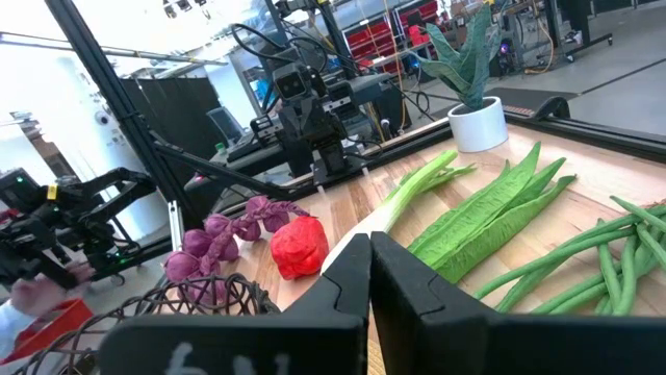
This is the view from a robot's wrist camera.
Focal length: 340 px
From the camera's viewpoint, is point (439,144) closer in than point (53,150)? yes
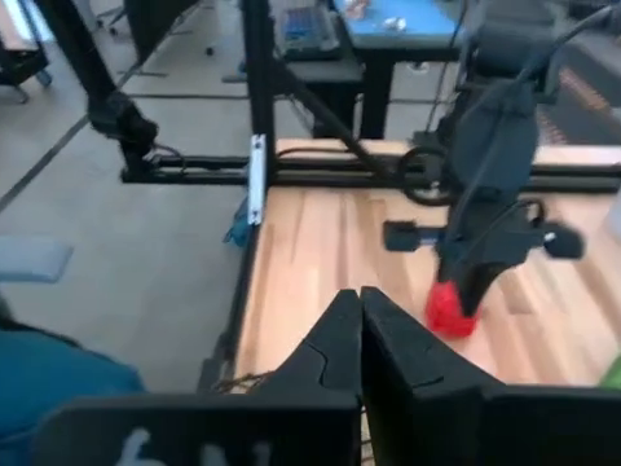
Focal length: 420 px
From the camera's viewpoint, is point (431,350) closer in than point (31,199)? yes
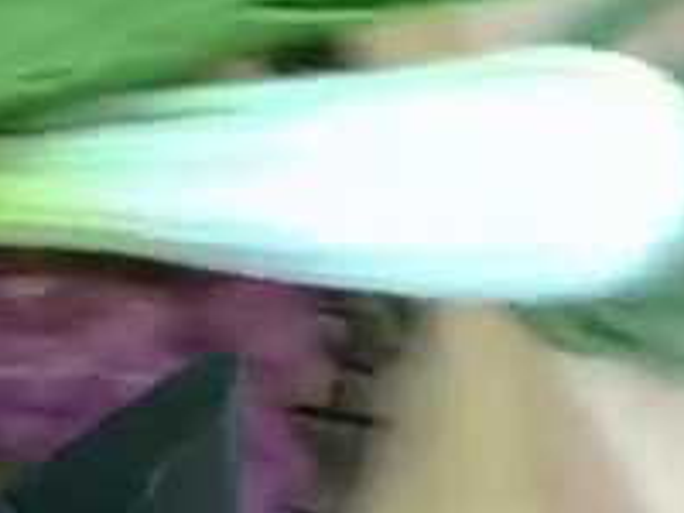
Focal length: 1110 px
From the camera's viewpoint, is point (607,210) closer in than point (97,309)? yes
